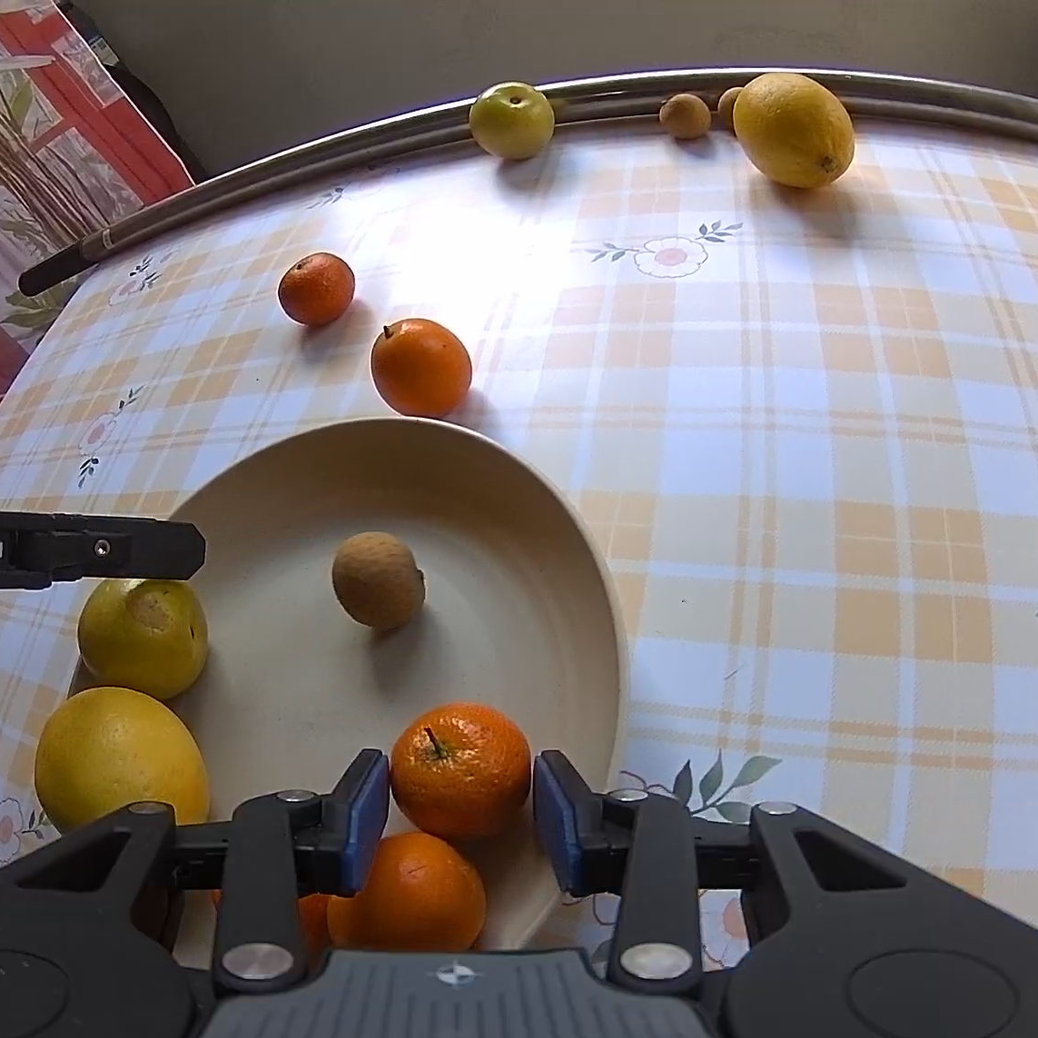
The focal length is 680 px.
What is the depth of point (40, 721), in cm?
26.4
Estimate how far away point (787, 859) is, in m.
0.07
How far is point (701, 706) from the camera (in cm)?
17.0
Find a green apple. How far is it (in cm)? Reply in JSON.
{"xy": [513, 121], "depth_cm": 29.6}
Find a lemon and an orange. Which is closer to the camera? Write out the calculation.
Lemon: pixel (795, 133), depth ~ 20.8 cm
Orange: pixel (462, 760), depth ~ 13.0 cm
Depths: 13.0 < 20.8
Closer to the camera: orange
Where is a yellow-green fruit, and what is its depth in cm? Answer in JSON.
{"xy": [140, 628], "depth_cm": 20.3}
